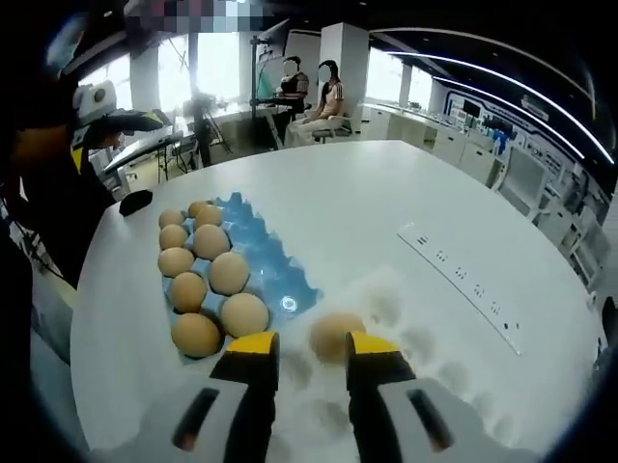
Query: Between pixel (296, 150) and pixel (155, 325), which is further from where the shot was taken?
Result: Pixel (296, 150) sits farther back.
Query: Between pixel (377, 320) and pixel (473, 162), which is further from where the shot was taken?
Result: Pixel (473, 162) sits farther back.
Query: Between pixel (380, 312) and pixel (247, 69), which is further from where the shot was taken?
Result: Pixel (247, 69) sits farther back.
